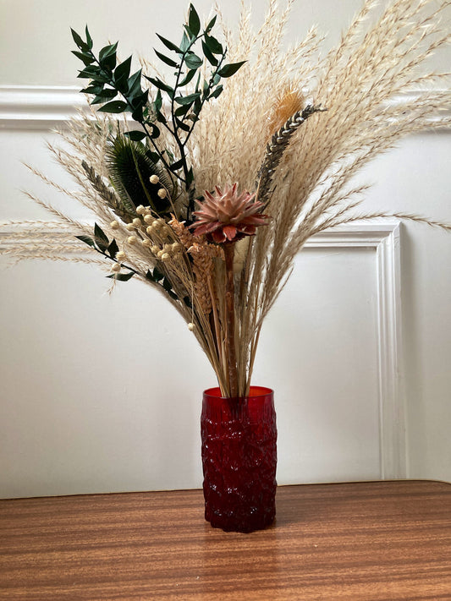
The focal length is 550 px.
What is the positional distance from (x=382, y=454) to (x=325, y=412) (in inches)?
5.5

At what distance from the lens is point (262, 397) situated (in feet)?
2.62

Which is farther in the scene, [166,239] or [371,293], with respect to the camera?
[371,293]

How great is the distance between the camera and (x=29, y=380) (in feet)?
3.43

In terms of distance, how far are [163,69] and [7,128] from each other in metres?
0.31

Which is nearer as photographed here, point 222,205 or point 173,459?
point 222,205

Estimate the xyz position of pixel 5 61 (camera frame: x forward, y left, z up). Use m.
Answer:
(1.03, 0.41, 0.45)

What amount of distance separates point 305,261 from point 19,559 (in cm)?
69

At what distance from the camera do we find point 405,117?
79cm

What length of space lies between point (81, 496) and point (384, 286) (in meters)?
0.68

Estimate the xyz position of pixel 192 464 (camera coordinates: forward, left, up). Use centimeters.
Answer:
(106, 6, -31)

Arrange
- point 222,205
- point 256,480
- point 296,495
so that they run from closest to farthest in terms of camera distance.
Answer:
point 222,205 < point 256,480 < point 296,495

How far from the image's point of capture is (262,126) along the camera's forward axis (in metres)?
0.76

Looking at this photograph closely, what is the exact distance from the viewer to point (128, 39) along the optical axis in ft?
3.44

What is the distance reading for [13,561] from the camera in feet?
2.39

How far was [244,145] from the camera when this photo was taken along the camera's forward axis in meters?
0.76

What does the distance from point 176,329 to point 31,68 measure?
557 mm

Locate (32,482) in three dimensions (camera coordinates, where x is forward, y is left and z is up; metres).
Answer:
(1.04, 0.36, -0.34)

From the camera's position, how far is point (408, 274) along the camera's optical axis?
109cm

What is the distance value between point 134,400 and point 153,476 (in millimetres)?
149

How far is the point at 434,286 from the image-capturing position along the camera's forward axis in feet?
3.58

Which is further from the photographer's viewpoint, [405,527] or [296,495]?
[296,495]

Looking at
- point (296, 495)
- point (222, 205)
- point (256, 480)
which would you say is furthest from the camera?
point (296, 495)
